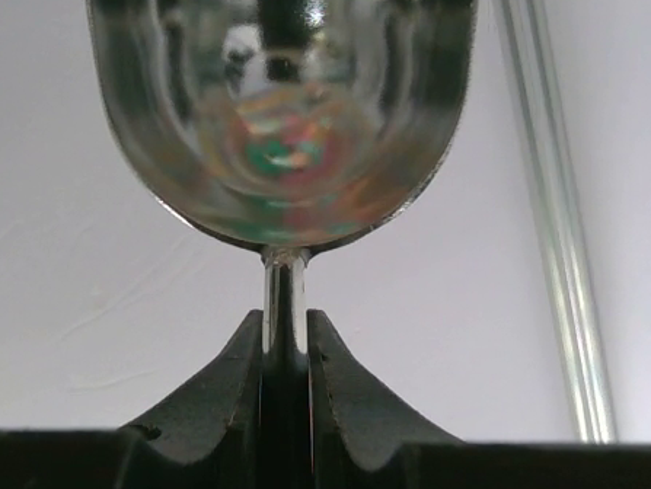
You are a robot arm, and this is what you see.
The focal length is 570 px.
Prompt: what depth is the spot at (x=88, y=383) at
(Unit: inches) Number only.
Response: 15.5

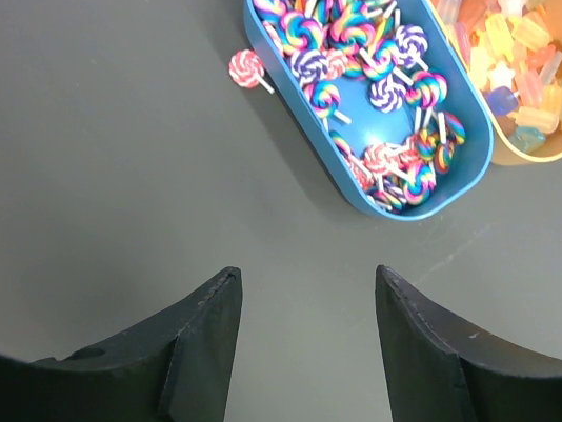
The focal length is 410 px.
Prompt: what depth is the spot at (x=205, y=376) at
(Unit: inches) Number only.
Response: 3.9

